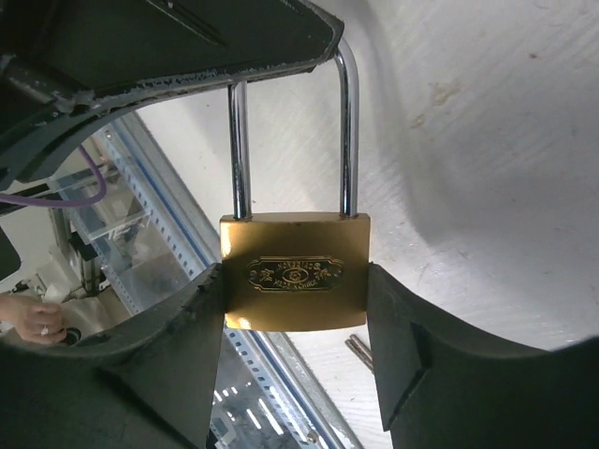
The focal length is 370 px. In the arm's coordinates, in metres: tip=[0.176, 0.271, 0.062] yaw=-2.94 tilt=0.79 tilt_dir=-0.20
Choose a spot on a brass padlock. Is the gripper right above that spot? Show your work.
Brass padlock: at (296, 266)
Going straight down, the gripper lands at: (297, 270)
Gap right in the picture ≈ 0.006 m
Gap up in the picture ≈ 0.010 m
Picture right, in the arm's axes = (cos(yaw), sin(yaw)) = (cos(-2.94), sin(-2.94)) = (-0.980, -0.200)
Picture up, in the arm's axes = (-sin(yaw), cos(yaw)) = (0.200, -0.980)
Move = gap right × picture right + gap up × picture up = 0.006 × (-0.980, -0.200) + 0.010 × (0.200, -0.980) = (-0.004, -0.011) m
Goal = tip + move = (0.176, 0.271) + (-0.004, -0.011) = (0.172, 0.260) m
Length of the move = √((-0.004)² + (-0.011)²) = 0.012 m
Lined up (within 0.02 m)? 0.012 < 0.02, so yes
